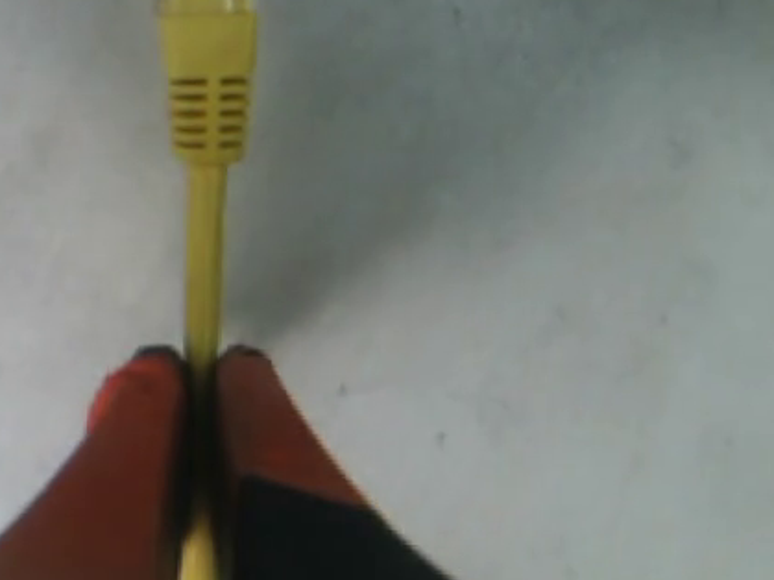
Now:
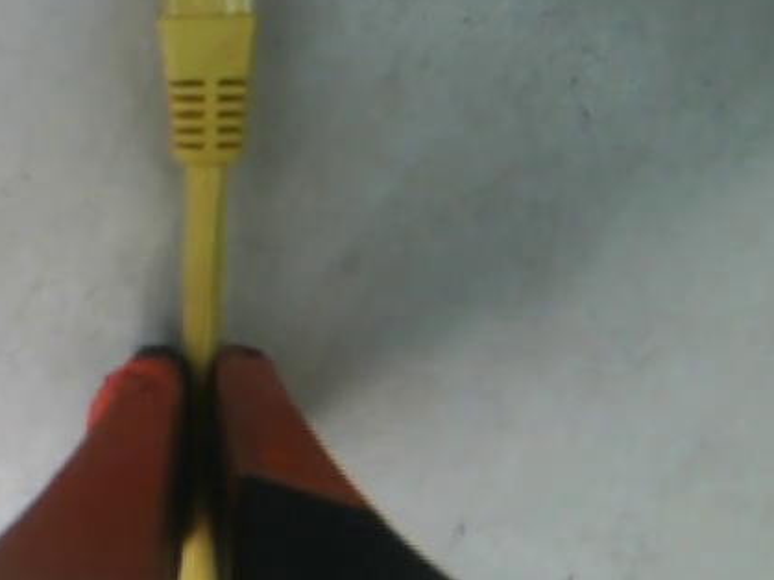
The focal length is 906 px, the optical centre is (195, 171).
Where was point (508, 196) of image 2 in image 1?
[388, 87]
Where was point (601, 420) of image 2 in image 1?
[469, 292]
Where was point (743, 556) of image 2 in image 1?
[597, 418]
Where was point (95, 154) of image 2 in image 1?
[6, 40]
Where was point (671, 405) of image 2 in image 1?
[532, 279]
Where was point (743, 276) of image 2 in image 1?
[598, 162]
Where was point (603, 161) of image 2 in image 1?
[473, 56]
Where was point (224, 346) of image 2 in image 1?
moved
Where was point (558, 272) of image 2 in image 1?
[432, 157]
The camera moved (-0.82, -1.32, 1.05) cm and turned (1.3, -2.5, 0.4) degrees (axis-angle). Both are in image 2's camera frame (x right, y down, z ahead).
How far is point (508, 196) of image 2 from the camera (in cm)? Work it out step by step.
Same point in image 1: (388, 87)
Lens distortion: small
Corrected for the turn = (388, 87) rotated by (-1.3, 2.5, -0.4) degrees = (429, 105)
Disparity in y = 105 - 196 = -91 px
Pixels from centre = 105 - 171 = -66 px
Depth = (focal length × move down - pixels from centre × move ahead) / disparity = (906 × (-1.32) - (-66) × 1.05) / (-91) = (-1195.92 - (-69.3)) / (-91) = -1126.62 / (-91) = 12.4 cm
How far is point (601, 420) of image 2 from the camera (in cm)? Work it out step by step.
Same point in image 1: (469, 292)
Lens distortion: small
Corrected for the turn = (469, 292) rotated by (-1.3, 2.5, -0.4) degrees = (515, 313)
Disparity in y = 313 - 420 = -107 px
Pixels from centre = 313 - 171 = 142 px
Depth = (focal length × move down - pixels from centre × move ahead) / disparity = (906 × (-1.32) - 142 × 1.05) / (-107) = (-1195.92 - 149.1) / (-107) = -1345.02 / (-107) = 12.6 cm
